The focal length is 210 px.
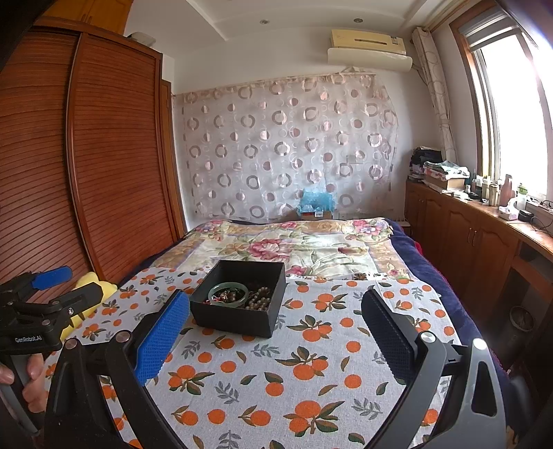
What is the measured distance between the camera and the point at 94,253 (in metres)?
0.718

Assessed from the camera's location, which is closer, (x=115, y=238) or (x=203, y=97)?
(x=115, y=238)

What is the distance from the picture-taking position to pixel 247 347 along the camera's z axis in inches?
10.58

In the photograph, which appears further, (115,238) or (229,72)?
(229,72)

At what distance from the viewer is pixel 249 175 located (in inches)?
84.69

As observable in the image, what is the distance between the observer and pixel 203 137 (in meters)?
2.055

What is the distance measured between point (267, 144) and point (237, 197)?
0.645 m

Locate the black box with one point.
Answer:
[242, 304]

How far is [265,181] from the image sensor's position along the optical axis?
7.050 ft

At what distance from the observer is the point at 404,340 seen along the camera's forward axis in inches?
2.51

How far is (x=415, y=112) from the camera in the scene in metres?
1.614

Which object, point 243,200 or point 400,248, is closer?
point 400,248

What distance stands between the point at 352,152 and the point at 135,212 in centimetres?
191.6

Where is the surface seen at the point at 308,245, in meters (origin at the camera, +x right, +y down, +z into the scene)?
(0.186, 0.072, 1.215)

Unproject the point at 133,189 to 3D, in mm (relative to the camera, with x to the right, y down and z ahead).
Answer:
(-810, -249, 1001)

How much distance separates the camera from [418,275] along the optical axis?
79.0 centimetres

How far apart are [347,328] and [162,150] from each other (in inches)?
57.46

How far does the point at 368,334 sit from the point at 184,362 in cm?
26.7
